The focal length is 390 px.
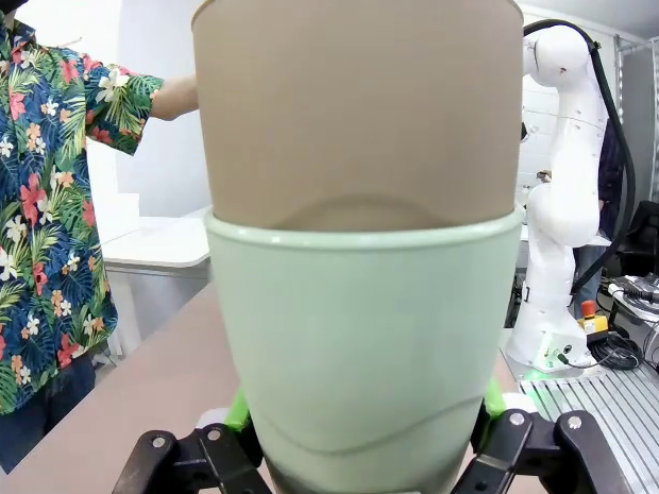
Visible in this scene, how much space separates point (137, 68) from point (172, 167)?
71.6 centimetres

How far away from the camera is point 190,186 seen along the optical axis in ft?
8.521

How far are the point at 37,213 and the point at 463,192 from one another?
2.054 feet

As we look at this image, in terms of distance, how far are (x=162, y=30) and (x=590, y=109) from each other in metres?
2.350

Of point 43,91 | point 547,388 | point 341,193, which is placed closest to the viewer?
point 341,193

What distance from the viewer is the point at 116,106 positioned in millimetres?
613

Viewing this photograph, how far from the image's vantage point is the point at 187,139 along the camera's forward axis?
252.0 cm

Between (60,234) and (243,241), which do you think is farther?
(60,234)

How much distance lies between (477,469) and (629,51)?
14.798ft

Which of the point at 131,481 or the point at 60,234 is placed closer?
the point at 131,481

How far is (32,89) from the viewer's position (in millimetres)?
442

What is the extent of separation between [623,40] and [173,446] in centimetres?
462.2

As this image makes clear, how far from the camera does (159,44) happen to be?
199.7cm

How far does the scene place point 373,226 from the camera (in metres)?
0.063

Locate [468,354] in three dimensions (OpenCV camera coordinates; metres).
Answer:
(0.029, 0.022, 0.074)

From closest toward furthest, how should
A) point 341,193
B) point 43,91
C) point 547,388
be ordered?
point 341,193
point 43,91
point 547,388

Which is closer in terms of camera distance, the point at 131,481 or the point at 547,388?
the point at 131,481

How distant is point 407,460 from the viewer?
7.9 centimetres

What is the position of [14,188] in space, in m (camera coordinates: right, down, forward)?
(-0.456, -0.087, 0.420)

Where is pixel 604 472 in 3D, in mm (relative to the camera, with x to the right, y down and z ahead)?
(62, 50, 60)

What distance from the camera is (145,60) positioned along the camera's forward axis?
6.207ft

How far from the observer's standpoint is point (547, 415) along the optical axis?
23.86 inches

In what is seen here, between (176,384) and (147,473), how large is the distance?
0.476m
